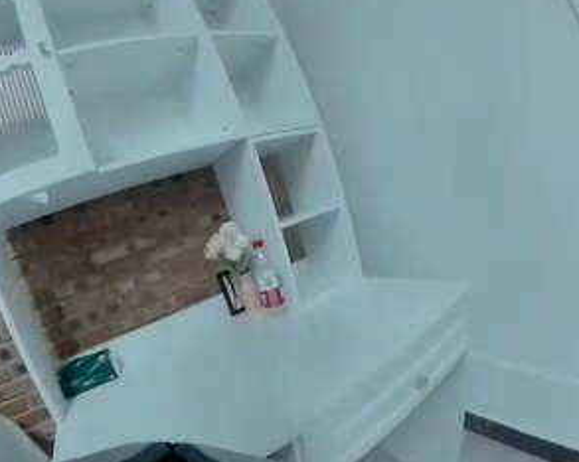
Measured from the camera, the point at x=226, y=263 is 0.90 meters away.
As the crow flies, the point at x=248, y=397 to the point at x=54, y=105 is 0.75 meters.
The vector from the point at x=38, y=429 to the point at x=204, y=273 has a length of 0.82 meters.
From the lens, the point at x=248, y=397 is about 0.50 meters away.
